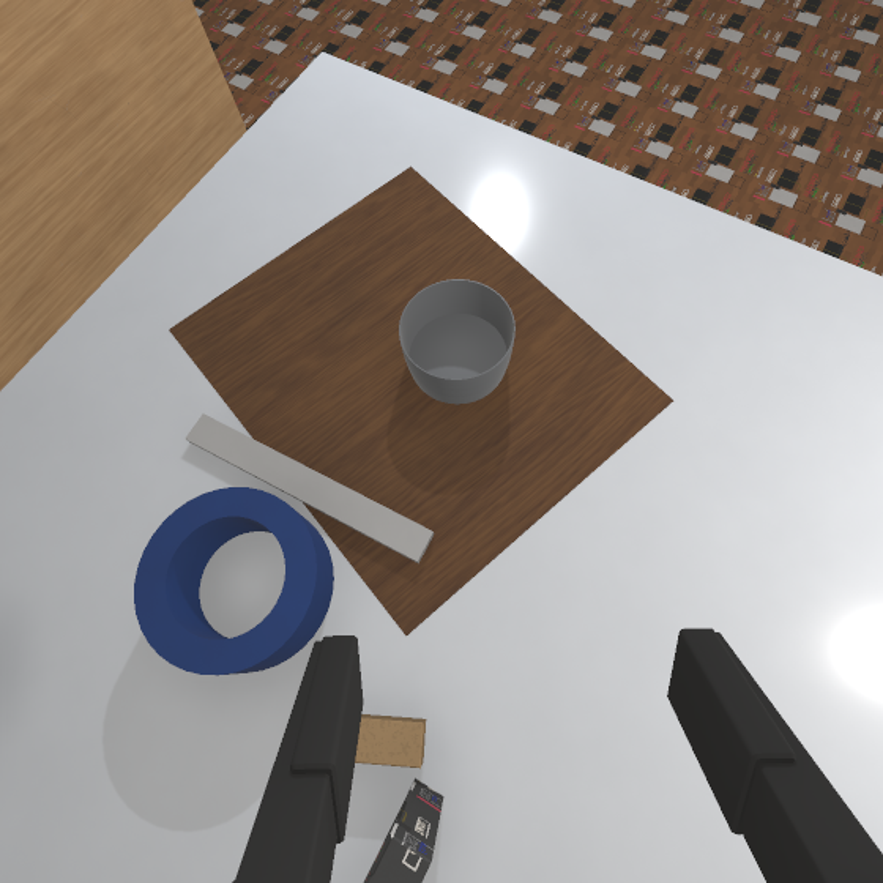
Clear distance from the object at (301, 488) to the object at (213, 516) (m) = 0.009 m
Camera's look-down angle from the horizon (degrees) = 69°
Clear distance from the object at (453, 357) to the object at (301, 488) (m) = 0.093 m
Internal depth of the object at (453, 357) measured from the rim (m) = 0.041 m
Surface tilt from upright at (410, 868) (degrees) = 90°
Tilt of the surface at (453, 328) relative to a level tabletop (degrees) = 0°
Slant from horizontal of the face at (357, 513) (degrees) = 0°
